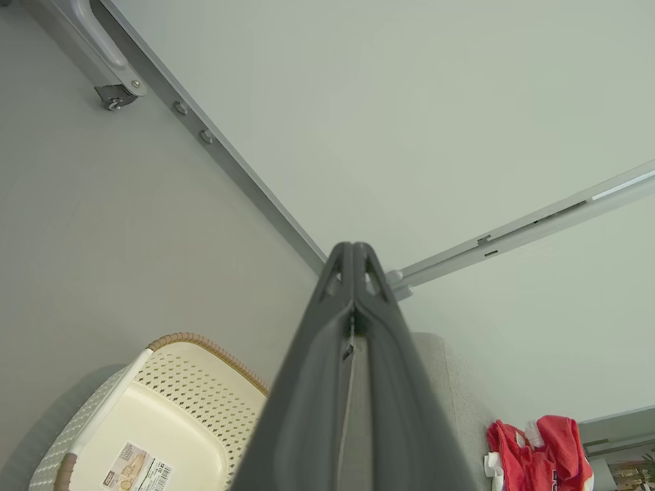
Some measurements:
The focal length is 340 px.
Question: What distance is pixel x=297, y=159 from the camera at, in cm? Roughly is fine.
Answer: Approx. 80 cm.

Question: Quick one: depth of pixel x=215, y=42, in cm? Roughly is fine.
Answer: Approx. 68 cm.

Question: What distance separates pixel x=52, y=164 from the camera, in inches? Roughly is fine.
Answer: Approx. 21 in.

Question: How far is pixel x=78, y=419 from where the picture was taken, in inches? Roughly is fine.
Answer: Approx. 14 in.

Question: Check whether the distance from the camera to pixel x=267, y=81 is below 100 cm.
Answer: Yes.

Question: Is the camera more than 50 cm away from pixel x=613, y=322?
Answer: Yes.

